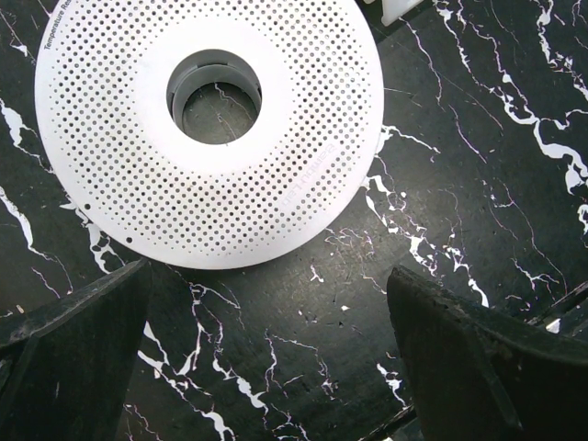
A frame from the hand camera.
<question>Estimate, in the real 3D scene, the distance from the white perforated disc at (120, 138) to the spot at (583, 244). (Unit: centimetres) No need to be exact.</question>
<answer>Roughly 36 cm</answer>
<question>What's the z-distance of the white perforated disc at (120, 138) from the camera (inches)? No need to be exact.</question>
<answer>Roughly 9 in</answer>
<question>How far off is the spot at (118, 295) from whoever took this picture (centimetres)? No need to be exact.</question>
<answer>Roughly 12 cm</answer>
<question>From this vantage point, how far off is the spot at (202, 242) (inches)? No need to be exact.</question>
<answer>Roughly 9 in</answer>
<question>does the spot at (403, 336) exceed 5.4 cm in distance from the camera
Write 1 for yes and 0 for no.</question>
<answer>1</answer>
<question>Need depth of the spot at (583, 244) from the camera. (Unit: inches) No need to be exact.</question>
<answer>Roughly 13 in</answer>
